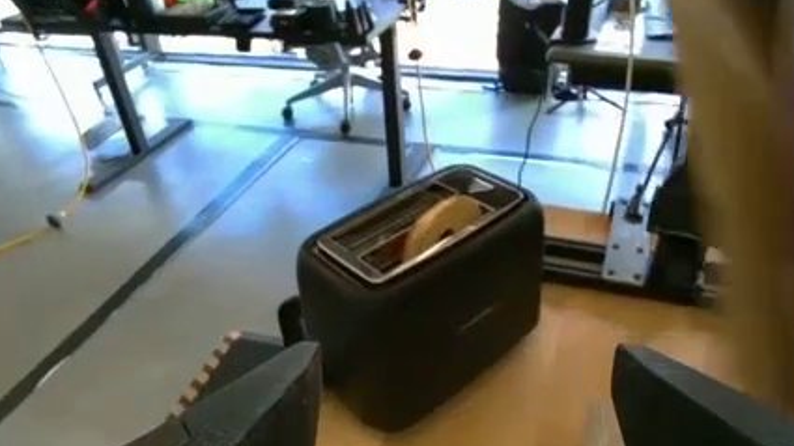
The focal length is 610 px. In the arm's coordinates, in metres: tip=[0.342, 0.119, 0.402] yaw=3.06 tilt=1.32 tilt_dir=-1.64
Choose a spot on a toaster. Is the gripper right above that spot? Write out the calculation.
Toaster: pixel (423, 292)
Going straight down, the gripper lands: below the picture
Gap right in the picture ≈ -0.012 m
Gap up in the picture ≈ 0.328 m
Picture right, in the arm's axes = (cos(yaw), sin(yaw)) = (cos(3.06), sin(3.06)) = (-0.997, 0.082)
Picture up, in the arm's axes = (-sin(yaw), cos(yaw)) = (-0.082, -0.997)
Move = gap right × picture right + gap up × picture up = -0.012 × (-0.997, 0.082) + 0.328 × (-0.082, -0.997) = (-0.015, -0.328) m
New position = tip + move = (0.342, 0.119) + (-0.015, -0.328) = (0.327, -0.209) m
Distance to move = √((-0.015)² + (-0.328)²) = 0.328 m
Lined up (within 0.02 m)? 0.328 ≥ 0.02, so no
